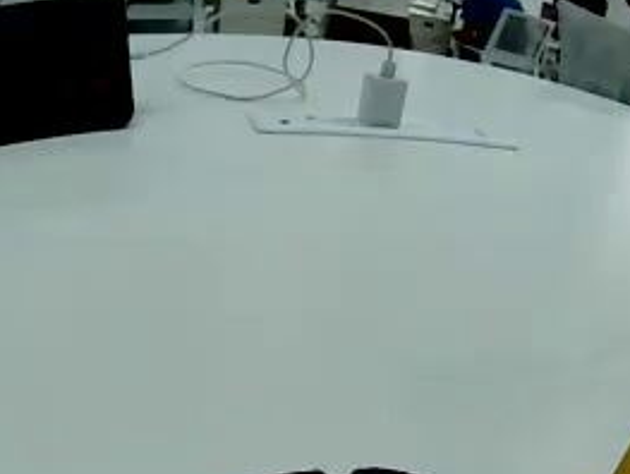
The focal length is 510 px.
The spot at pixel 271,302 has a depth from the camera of 247 mm.
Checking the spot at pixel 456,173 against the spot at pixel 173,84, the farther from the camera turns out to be the spot at pixel 173,84.
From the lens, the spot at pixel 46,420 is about 165 mm away.
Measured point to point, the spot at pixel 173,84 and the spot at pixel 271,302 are 425 mm apart.
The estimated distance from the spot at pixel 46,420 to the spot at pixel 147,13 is 3064 mm.
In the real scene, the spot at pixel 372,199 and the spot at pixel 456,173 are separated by 119 mm, point to point.
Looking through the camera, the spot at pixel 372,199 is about 366 mm away.
